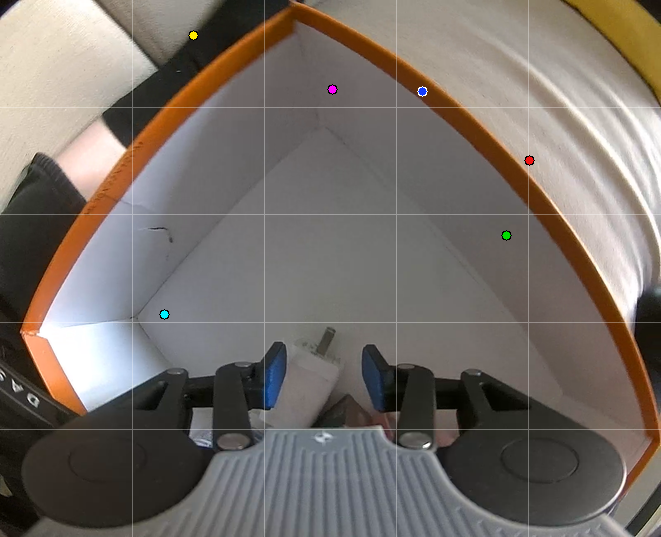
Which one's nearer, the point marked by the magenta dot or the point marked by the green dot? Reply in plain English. I'd say the point marked by the green dot.
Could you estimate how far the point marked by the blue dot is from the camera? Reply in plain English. The depth is 11.5 cm.
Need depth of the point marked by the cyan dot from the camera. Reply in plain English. Roughly 23.0 cm.
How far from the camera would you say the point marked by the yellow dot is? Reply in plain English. 22.0 cm, roughly.
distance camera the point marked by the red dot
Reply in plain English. It's 22.0 cm away.
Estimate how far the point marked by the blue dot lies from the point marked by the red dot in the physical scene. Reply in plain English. Roughly 17.9 cm in a straight line.
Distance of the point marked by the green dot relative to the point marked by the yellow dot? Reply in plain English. Roughly 32.3 cm in a straight line.
